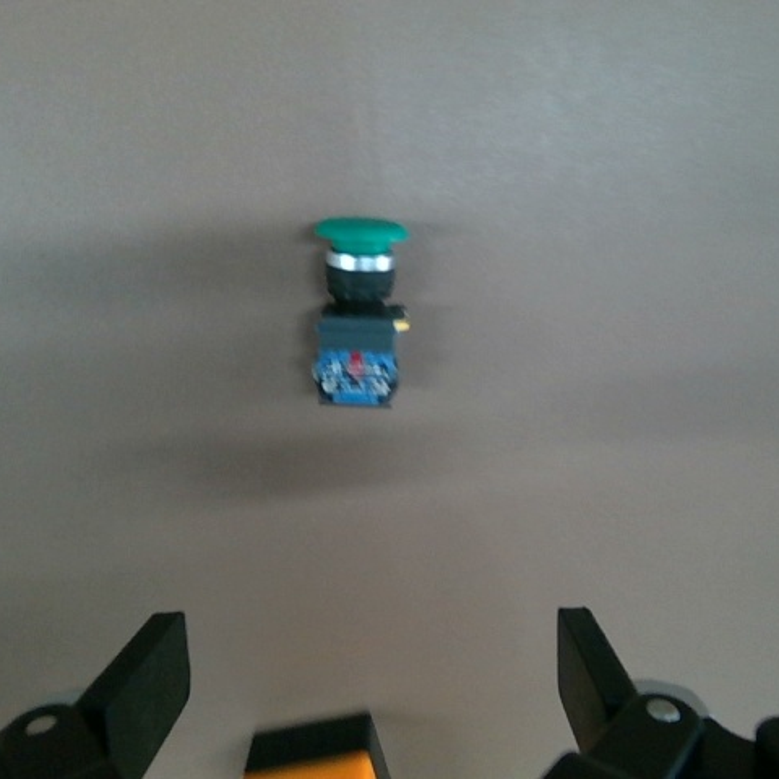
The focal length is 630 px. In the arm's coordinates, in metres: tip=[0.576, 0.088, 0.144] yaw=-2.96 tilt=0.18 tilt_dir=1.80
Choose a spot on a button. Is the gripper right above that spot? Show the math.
Button: at (357, 317)
Going straight down, the gripper lands at: (386, 425)
Error right in the image ≈ -0.010 m
Error up in the image ≈ 0.059 m
Image right, in the arm's axes = (cos(yaw), sin(yaw)) = (cos(-2.96), sin(-2.96)) = (-0.984, -0.181)
Image up, in the arm's axes = (-sin(yaw), cos(yaw)) = (0.181, -0.984)
Move = error right * image right + error up * image up = -0.010 * (-0.984, -0.181) + 0.059 * (0.181, -0.984) = (0.021, -0.056) m
Goal = tip + move = (0.576, 0.088) + (0.021, -0.056) = (0.597, 0.032) m
Distance to move = sqrt(0.021^2 + (-0.056)^2) = 0.060 m
Lined up (within 0.02 m)? 0.060 >= 0.02, so no
